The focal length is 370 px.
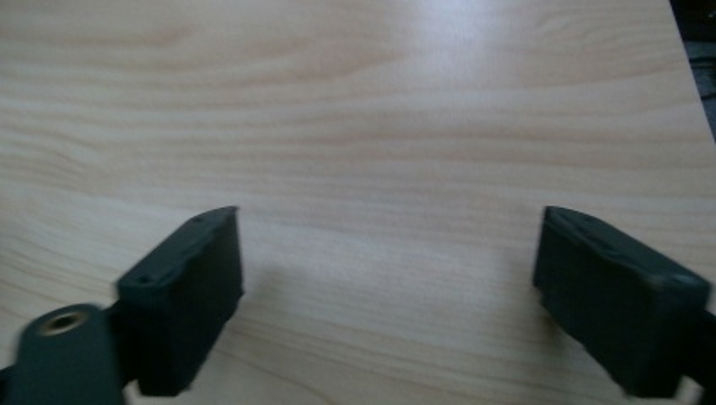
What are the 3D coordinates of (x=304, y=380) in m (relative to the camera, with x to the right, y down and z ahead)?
(-0.013, 0.046, 0.094)

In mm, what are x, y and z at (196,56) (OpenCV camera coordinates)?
(-67, -61, 152)

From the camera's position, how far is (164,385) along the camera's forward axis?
6.3 centimetres

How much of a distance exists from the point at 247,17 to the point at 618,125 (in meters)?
0.15

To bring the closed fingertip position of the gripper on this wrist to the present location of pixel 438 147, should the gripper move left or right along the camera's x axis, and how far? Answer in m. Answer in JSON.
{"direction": "right", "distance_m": 0.019}

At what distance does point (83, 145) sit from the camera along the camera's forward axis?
13.3 cm

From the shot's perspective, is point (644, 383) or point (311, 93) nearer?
point (644, 383)

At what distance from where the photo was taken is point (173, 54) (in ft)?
0.50

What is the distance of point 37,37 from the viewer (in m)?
0.16

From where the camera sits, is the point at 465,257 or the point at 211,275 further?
the point at 465,257

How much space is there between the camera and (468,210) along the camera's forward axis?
0.374ft

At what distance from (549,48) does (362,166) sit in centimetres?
9.2

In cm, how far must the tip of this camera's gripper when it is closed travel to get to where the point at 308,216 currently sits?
2.4

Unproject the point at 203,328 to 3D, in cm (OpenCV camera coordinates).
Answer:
(-3.0, 2.4, 7.1)

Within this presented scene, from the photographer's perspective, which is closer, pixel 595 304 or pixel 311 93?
pixel 595 304

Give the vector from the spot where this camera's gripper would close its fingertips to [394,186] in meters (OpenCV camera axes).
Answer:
(0.003, -0.012, 0.007)

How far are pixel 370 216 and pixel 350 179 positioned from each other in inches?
0.59

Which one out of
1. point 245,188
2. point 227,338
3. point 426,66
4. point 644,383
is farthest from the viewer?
point 426,66

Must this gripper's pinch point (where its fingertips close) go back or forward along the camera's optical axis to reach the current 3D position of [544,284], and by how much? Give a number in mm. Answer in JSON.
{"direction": "back", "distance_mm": 21}

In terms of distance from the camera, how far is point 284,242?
0.367 feet

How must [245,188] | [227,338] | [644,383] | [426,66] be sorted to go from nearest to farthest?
[644,383] → [227,338] → [245,188] → [426,66]

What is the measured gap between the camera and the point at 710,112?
12.9 cm

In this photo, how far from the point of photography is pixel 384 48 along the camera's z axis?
0.15 m

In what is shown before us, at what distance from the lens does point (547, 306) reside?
94 mm

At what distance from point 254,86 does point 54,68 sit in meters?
0.09

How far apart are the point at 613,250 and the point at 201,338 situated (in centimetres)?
7.9

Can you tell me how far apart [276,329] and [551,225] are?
0.243ft
